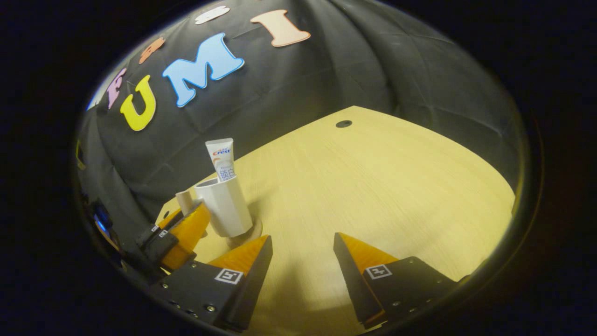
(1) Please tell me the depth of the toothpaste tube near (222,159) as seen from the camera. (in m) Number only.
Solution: 0.219
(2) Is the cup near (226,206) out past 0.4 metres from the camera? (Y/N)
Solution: N
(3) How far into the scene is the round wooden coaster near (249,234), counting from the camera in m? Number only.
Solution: 0.249
